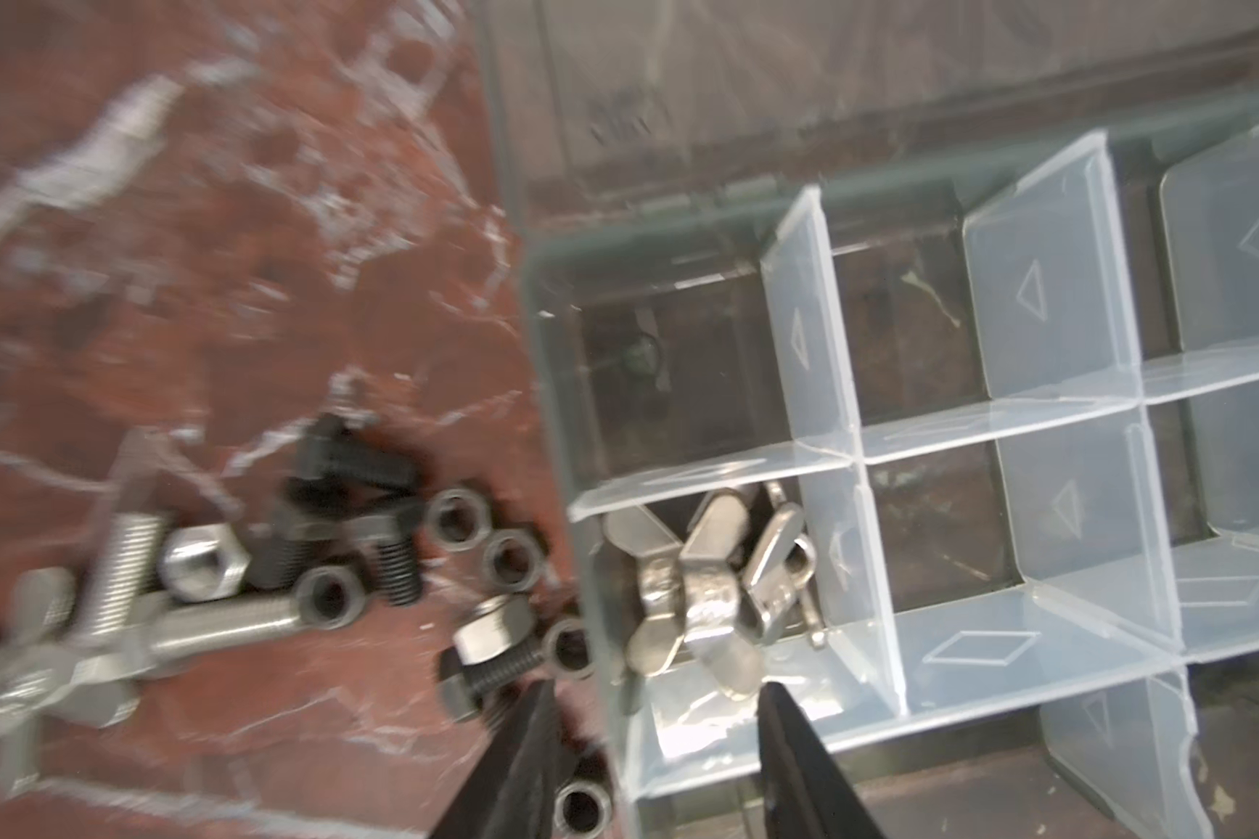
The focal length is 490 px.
Before I do anything, I need to know how wide the silver nut near <204, 560> is.
around 0.030m

Depth estimate for the silver nut near <204, 560>, please.
around 0.166m

Between the black screw near <330, 455> and the silver nut near <204, 560>, what's the distance?
around 0.061m

